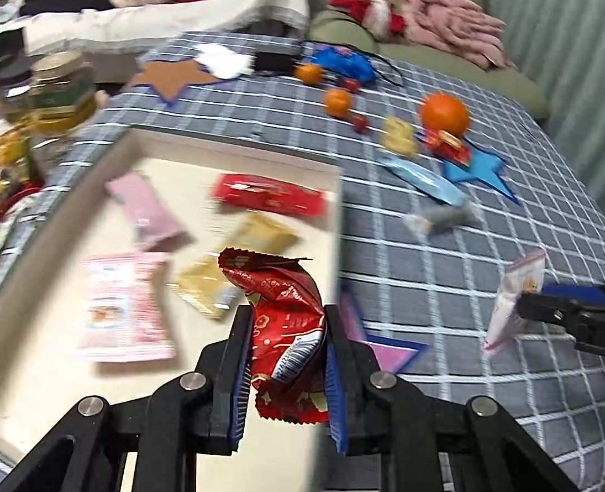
Estimate how far from the lens the spot at (x=24, y=383) is. Answer in centimeters.
Answer:
14.6
Along the optical axis, what's the offset from the spot at (x=388, y=110) to the spot at (x=174, y=17)? Answer in centimeters.
Answer:
53.1
What's the camera's distance to the spot at (x=296, y=281)? Answer in centimeters.
Answer:
10.8
Roughly how far is the spot at (x=174, y=17) from the spot at (x=320, y=4) in the actual scene? Answer in centimeters.
Answer:
60.8
What's the z-distance of the spot at (x=504, y=352) from the camera? Answer in centimeters.
Answer:
22.8
